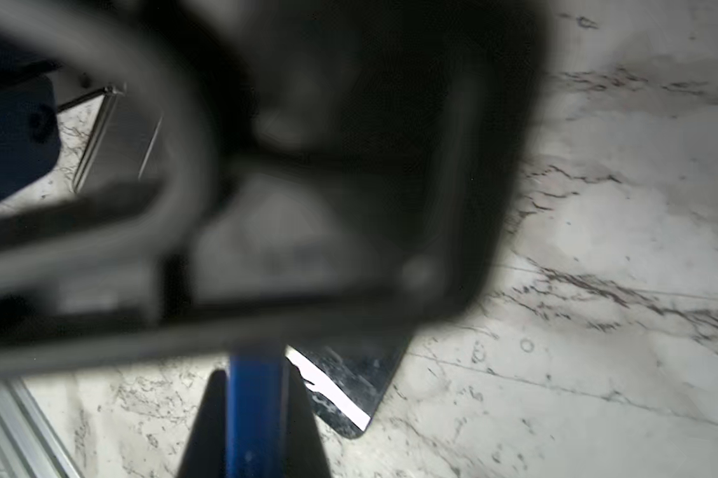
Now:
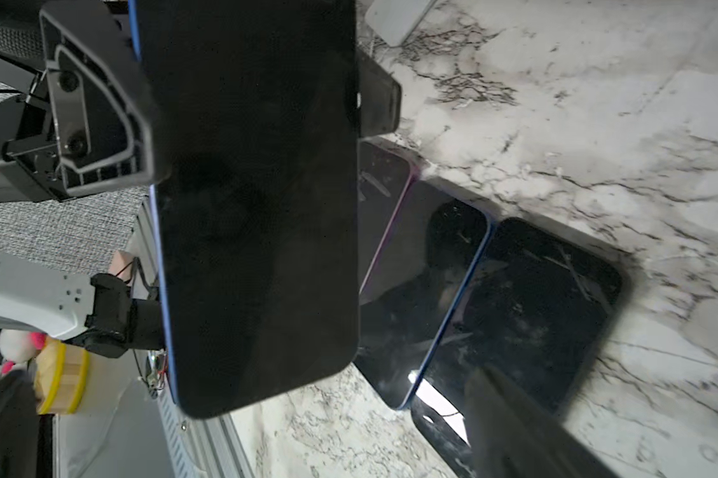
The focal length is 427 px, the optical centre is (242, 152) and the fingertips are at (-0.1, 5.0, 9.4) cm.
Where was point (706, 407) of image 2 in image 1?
[526, 307]
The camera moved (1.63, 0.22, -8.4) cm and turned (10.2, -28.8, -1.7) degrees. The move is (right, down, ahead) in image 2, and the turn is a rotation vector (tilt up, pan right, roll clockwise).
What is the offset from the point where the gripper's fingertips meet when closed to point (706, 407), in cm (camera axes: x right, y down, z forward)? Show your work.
In image 1: (526, 307)
Lens distortion: small
Corrected for the turn = (526, 307) rotated by (-10.2, 28.8, 1.7) degrees = (1158, 616)
Shift in x = 1158 - 706 = 452 px
Pixels from centre = 1158 - 242 = 916 px
Depth = (focal length · move right - pixels from centre · move ahead) / shift = (427 · 1.63 - 916 · (-8.4)) / 452 = (696.01 - (-7694.4)) / 452 = 8390.41 / 452 = 18.6 cm
Right of the camera ≈ 20.3 cm
Down from the camera ≈ 10.4 cm
From the fingertips = (right, down, depth) - fingertips = (20.3, 10.4, 18.6) - (-0.1, 5.0, 9.4) = (20.4, 5.4, 9.2) cm
If I closed now, would that point be between the fingertips? no
